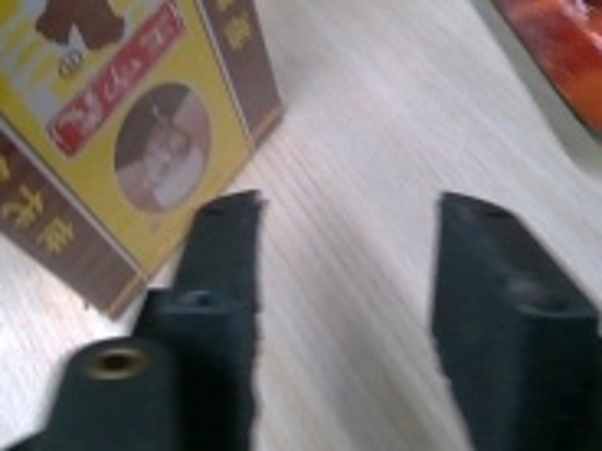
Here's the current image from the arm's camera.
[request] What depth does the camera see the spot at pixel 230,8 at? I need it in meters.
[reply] 0.121
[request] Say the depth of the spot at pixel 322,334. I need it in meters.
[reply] 0.139
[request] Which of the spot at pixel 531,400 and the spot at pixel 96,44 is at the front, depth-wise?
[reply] spot at pixel 531,400
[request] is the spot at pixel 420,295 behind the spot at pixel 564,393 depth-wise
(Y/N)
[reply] Y.
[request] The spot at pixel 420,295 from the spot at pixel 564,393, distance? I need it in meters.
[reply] 0.068
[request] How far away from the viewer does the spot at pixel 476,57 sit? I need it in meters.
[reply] 0.161
